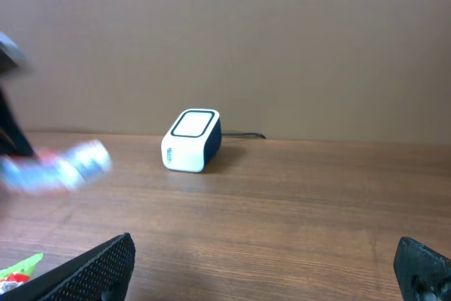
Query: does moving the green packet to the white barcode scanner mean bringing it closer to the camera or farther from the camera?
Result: Farther.
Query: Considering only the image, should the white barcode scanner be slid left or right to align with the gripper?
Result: Right.
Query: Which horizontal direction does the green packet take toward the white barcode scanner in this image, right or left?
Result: Right.
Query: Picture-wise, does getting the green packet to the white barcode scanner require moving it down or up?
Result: Up.
